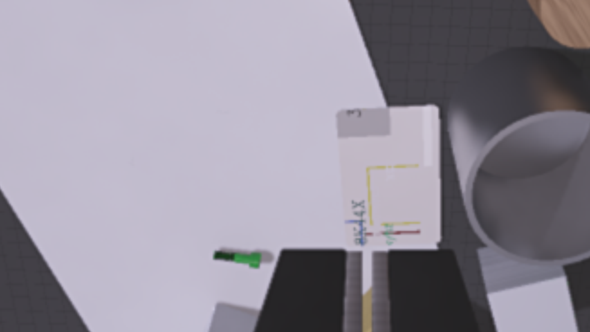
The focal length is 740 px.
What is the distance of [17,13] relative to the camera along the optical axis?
1.244ft

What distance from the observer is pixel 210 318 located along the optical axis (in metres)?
0.454

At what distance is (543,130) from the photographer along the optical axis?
381 millimetres

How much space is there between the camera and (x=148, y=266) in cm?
44.8

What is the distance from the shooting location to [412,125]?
388 mm

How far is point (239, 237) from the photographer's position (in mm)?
433

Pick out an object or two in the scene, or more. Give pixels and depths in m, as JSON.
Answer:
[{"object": "mug", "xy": [547, 165], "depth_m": 0.391}, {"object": "card", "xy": [390, 175], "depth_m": 0.404}]

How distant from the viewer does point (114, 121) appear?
15.90 inches

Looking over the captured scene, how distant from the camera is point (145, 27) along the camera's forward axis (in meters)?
0.377
